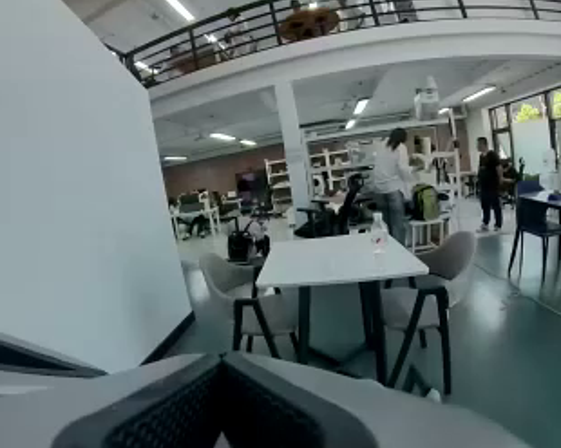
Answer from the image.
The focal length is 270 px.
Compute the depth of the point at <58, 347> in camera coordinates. approx. 969 mm
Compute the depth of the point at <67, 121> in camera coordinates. approx. 1135 mm
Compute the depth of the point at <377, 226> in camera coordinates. approx. 1118 mm
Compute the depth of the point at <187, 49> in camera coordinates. approx. 3724 mm
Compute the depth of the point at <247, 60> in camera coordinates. approx. 3328 mm
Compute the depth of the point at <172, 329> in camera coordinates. approx. 1955 mm
